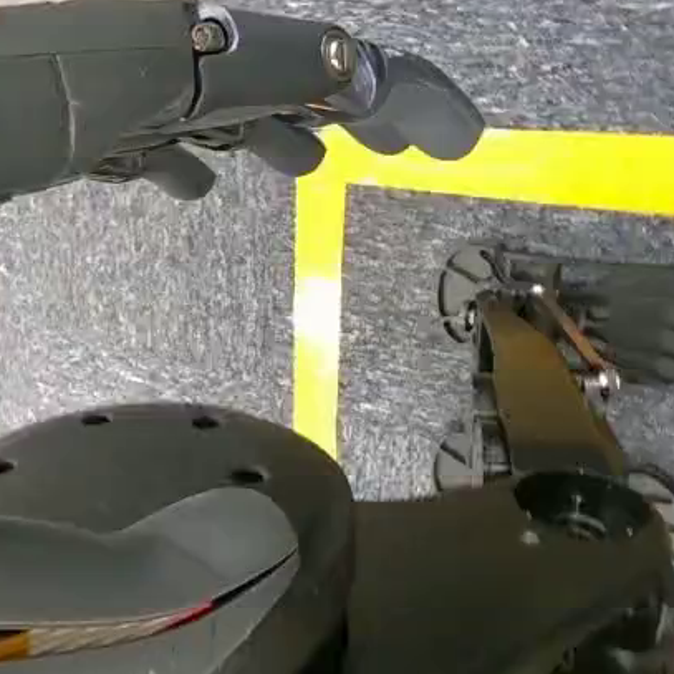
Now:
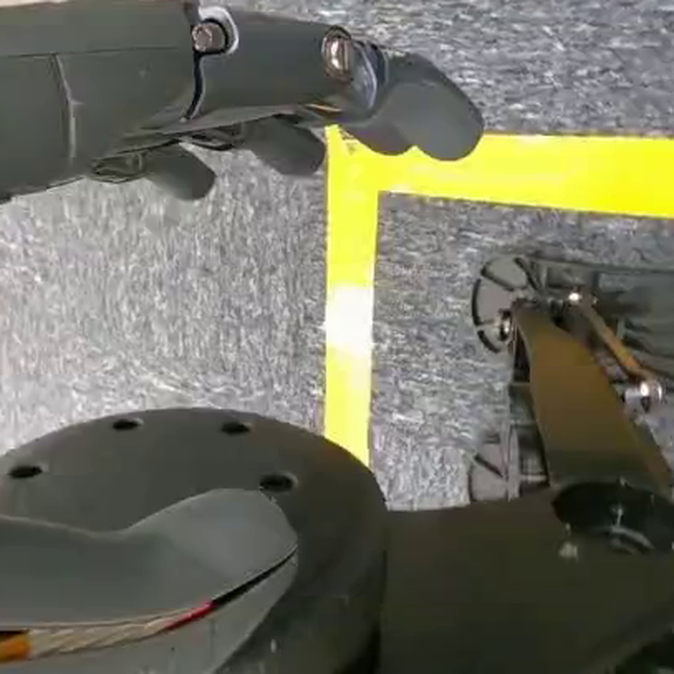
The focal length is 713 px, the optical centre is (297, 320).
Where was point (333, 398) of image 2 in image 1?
[301, 388]
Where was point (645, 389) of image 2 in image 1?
[603, 380]
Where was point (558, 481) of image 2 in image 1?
[520, 470]
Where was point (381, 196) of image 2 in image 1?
[349, 188]
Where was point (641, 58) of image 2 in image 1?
[603, 55]
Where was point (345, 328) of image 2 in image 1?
[312, 319]
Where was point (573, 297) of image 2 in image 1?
[536, 289]
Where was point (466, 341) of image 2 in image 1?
[432, 332]
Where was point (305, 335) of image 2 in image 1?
[273, 326]
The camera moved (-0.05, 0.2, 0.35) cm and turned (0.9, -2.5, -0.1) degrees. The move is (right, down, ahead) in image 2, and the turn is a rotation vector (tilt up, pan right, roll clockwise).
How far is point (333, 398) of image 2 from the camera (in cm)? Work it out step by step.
In image 1: (301, 388)
Lens distortion: small
With the camera's turn undone = (301, 388) rotated by (-0.9, 2.5, 0.1) degrees = (332, 399)
Shift in x = 332 - 333 = -1 px, too small to triangulate
Depth by eye ≈ 86.0 cm
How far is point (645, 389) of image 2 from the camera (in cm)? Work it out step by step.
In image 1: (603, 380)
Lens distortion: small
With the camera's turn undone = (603, 380) rotated by (-0.9, 2.5, 0.1) degrees = (641, 393)
Shift in x = 641 - 645 = -4 px, too small to triangulate
Depth by eye ≈ 39.2 cm
